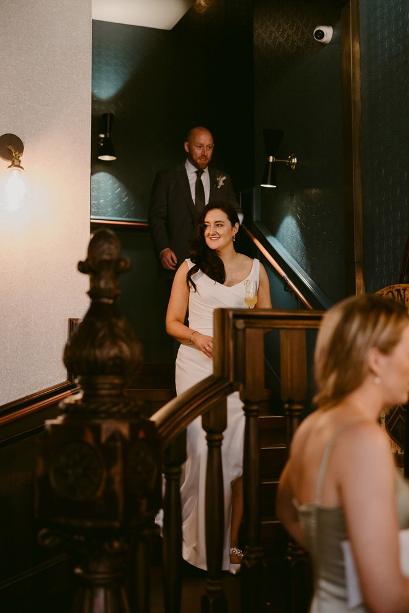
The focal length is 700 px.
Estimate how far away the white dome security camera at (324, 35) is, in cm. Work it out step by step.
Opposite edges: (313, 35), (333, 35)
Real size ≈ 15.4 cm
Apparent size = 333 − 313 = 20 px
Distance from the camera = focal length × real size / apparent size = 700 × 15.4 / 20 = 539.0 cm
